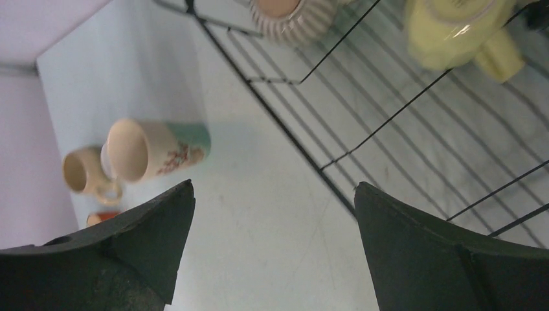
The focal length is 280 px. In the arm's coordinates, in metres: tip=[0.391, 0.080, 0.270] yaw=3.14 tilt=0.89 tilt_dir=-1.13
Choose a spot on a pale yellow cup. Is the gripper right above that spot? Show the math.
Pale yellow cup: pixel (458, 35)
Where the gripper would land: (363, 148)
Offset right in the picture ≈ 0.091 m
Offset up in the picture ≈ 0.100 m
Picture right, in the arm's axes = (cos(yaw), sin(yaw)) = (cos(3.14), sin(3.14)) = (-1.000, 0.002)
Picture up, in the arm's axes = (-sin(yaw), cos(yaw)) = (-0.002, -1.000)
Move = offset right · picture right + offset up · picture up = 0.091 · (-1.000, 0.002) + 0.100 · (-0.002, -1.000) = (-0.091, -0.100) m
Goal = tip + move = (0.391, 0.080) + (-0.091, -0.100) = (0.300, -0.020) m
Distance to move = √((-0.091)² + (-0.100)²) = 0.135 m
Lined up (within 0.02 m)? 0.135 ≥ 0.02, so no
